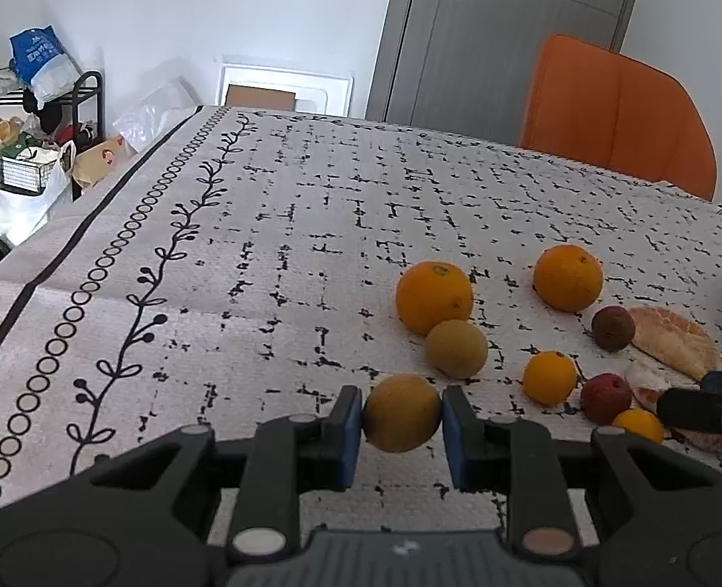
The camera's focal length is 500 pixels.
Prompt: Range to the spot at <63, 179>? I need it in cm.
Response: The camera is 130.8 cm from the spot at <63, 179>.

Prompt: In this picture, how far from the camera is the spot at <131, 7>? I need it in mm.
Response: I'd estimate 1390 mm.

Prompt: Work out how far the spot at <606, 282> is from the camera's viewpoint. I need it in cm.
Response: Somewhere near 31.3 cm.

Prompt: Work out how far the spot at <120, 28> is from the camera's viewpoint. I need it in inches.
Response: Looks like 56.2 in.

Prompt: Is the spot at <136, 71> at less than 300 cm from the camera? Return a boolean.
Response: True

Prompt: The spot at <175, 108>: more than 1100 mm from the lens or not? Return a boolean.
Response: True

